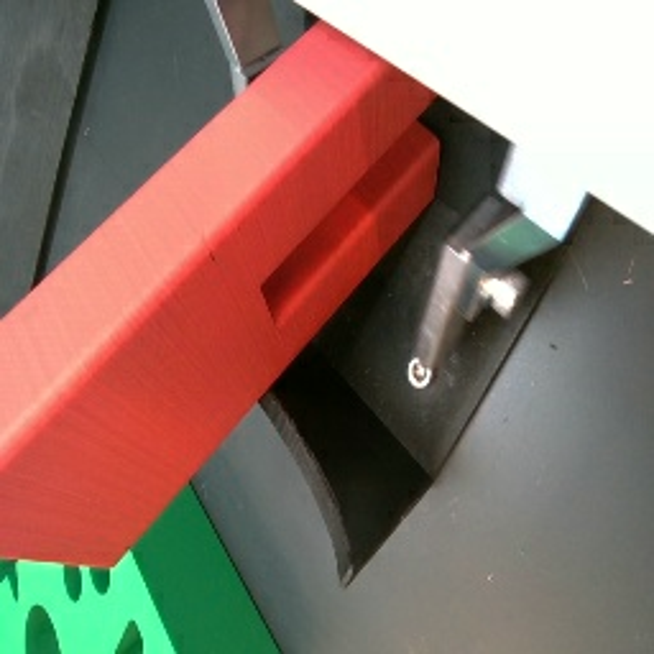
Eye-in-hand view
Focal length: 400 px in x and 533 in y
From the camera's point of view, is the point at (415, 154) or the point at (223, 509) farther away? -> Looks like the point at (223, 509).
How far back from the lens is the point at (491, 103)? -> 7.4 cm or so.
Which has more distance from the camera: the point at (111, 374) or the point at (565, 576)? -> The point at (565, 576) is more distant.
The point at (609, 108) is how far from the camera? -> The depth is 6.1 cm.
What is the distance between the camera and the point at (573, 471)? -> Estimated at 14.0 cm.
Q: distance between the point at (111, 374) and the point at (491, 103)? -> Roughly 8.7 cm.
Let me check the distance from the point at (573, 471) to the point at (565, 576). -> Roughly 2.9 cm in a straight line.
